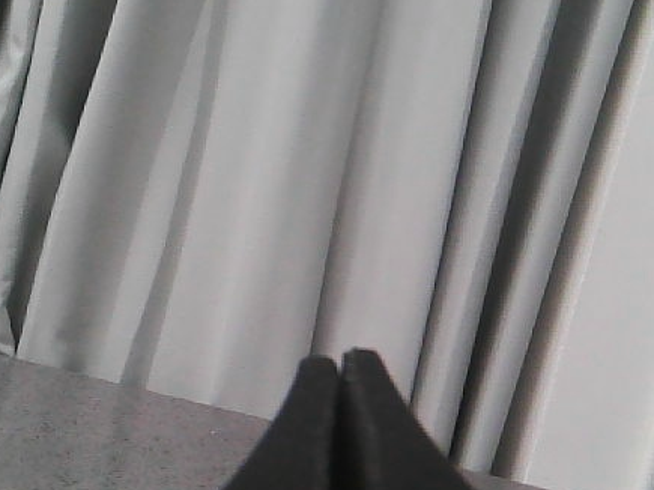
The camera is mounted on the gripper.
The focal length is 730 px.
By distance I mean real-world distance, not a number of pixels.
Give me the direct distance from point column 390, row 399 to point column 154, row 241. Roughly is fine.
0.70 metres
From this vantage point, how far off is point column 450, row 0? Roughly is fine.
0.73 metres
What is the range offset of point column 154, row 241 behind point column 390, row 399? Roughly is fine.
0.67 metres
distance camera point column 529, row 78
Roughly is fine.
0.73 metres
